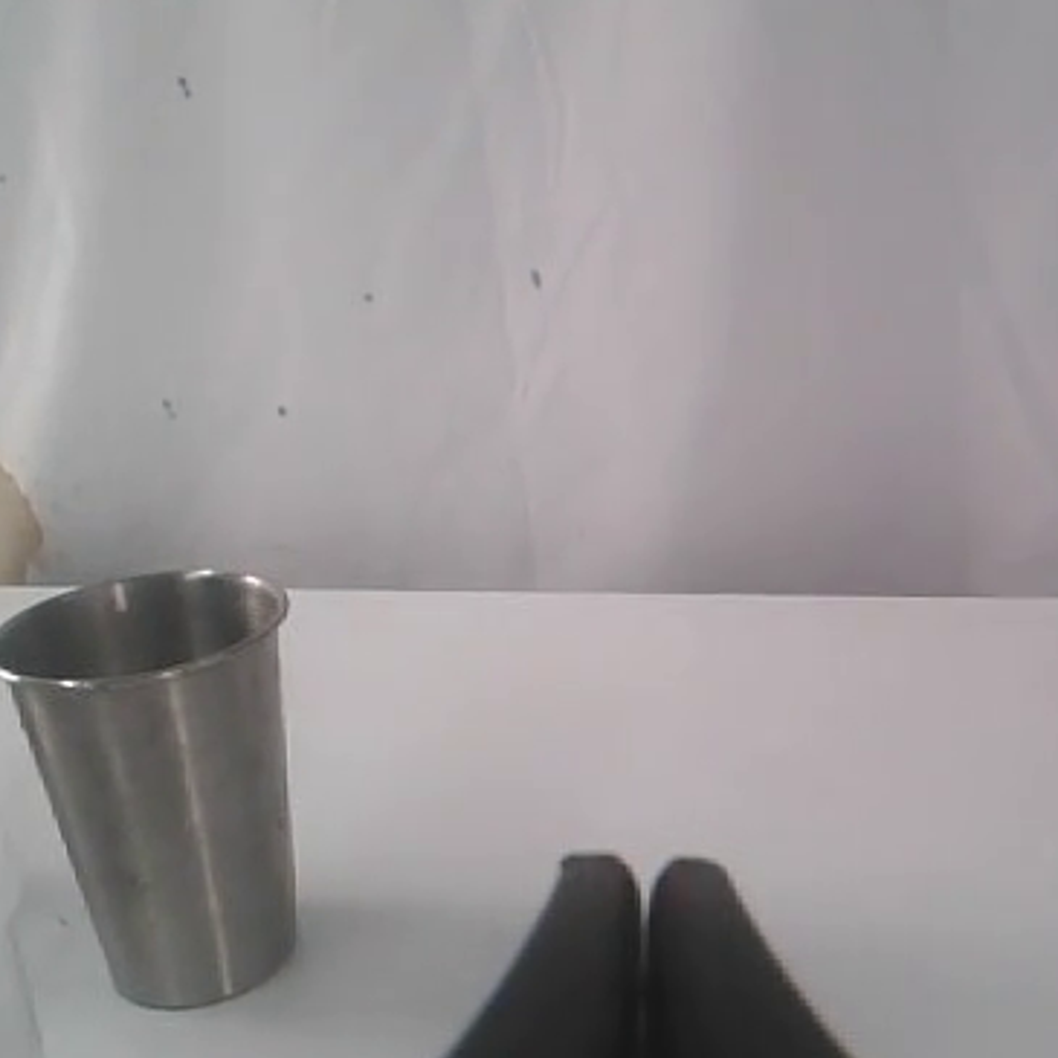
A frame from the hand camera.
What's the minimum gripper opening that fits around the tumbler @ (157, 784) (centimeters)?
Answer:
Around 6.7 centimeters, I'd say.
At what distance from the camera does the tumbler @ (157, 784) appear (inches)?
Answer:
Looks like 15.1 inches.
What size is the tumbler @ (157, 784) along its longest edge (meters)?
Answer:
It's 0.130 meters long.
